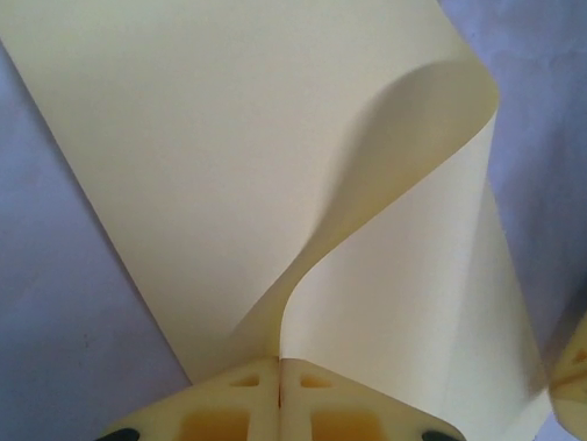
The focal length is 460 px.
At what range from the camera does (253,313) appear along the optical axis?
0.09m

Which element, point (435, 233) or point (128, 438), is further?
point (435, 233)

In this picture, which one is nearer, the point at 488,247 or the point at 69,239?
the point at 69,239

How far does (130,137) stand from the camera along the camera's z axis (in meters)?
0.08

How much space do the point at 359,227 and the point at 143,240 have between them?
1.98 inches

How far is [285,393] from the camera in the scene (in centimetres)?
7.5

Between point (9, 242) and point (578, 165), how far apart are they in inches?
6.81

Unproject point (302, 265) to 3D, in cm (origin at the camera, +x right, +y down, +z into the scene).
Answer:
(0.2, 1.0, 10.0)

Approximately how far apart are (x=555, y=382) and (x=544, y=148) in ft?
0.24

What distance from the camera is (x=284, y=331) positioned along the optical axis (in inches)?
3.83

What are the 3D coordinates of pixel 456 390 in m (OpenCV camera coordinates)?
(0.045, 0.047, 0.129)

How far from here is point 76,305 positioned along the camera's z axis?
0.246ft

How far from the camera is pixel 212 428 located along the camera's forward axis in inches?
2.85

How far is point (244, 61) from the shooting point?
90 millimetres

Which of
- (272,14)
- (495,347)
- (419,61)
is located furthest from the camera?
(495,347)

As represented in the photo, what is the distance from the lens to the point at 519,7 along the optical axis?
140mm

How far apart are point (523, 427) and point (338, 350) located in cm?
8.4

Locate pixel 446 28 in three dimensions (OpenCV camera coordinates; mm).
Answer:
(41, -51, 123)

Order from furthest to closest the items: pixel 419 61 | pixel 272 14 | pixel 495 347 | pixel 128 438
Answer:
1. pixel 495 347
2. pixel 419 61
3. pixel 272 14
4. pixel 128 438

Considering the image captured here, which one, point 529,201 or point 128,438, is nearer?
point 128,438

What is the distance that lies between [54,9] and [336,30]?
5.8 cm

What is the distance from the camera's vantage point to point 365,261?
10.9 centimetres

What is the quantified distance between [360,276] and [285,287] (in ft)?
0.07
